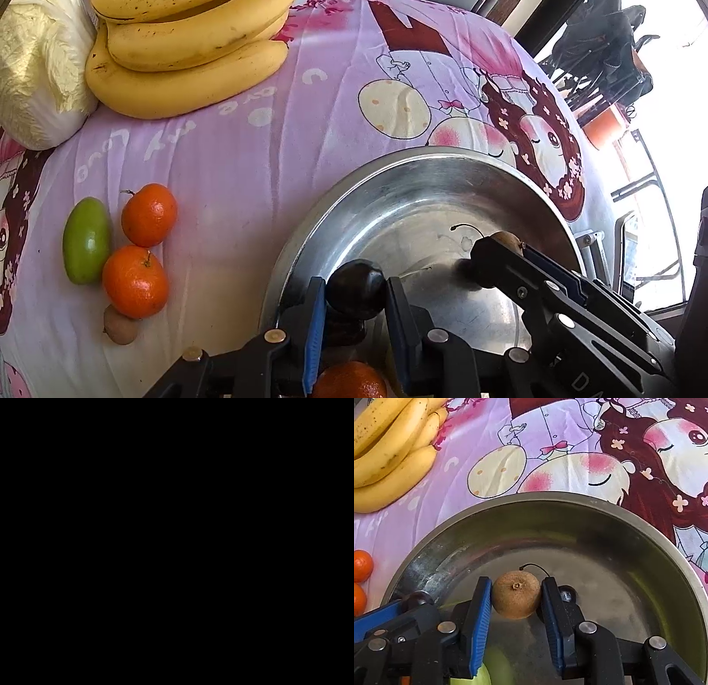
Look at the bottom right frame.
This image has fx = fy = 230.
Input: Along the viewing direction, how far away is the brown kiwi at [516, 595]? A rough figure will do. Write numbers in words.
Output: Eleven centimetres.
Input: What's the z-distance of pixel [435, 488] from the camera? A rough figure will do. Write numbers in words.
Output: Twenty-two centimetres.
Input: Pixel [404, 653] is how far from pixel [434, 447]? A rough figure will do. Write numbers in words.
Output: Twenty-five centimetres.
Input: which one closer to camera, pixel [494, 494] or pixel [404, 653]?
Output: Pixel [404, 653].
